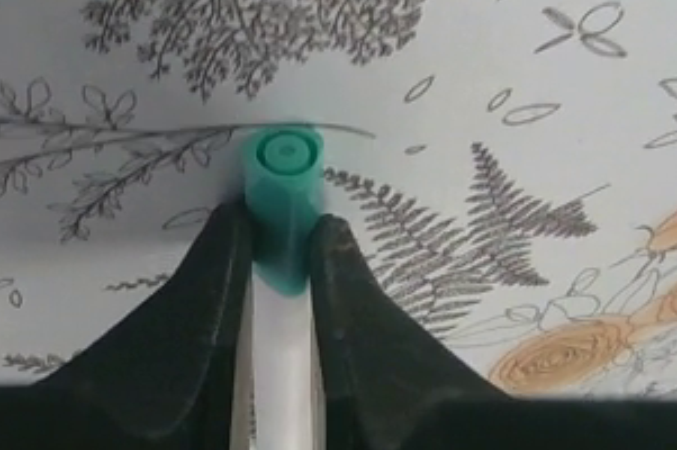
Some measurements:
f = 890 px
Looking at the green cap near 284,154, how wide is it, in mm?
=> ~11 mm
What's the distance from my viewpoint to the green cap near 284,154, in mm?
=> ~135 mm
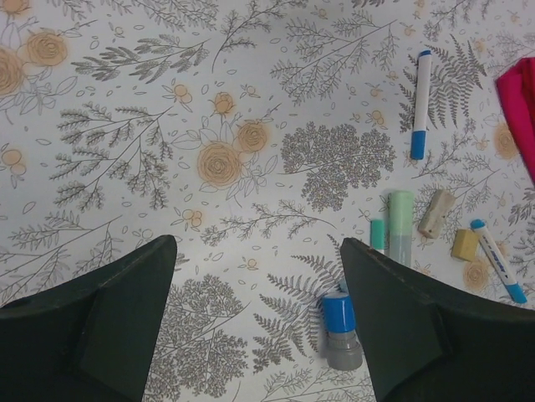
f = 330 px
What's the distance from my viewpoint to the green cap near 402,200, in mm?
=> ~331 mm
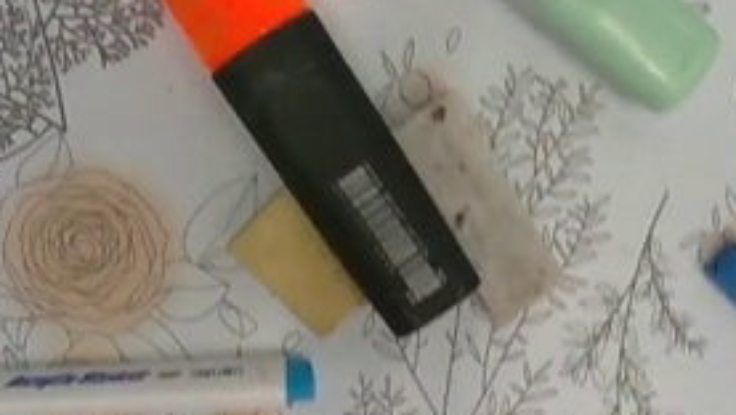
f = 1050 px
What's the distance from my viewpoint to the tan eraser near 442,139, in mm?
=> ~243 mm
